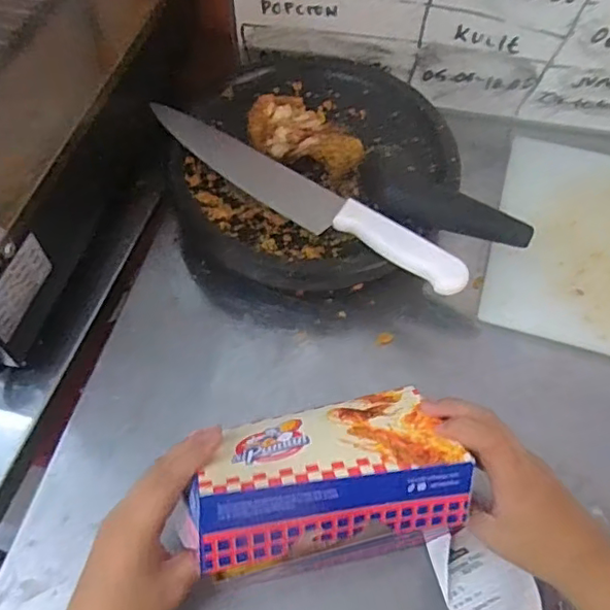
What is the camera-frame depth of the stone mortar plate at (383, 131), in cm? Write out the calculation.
Edge pixels: (167, 173), (461, 173)
Real size across the view ~ 29.8 cm
Apparent size = 461 - 167 = 294 px
Focal length ~ 600 px
Distance = focal length * real size / apparent size = 600 * 29.8 / 294 = 60.8 cm
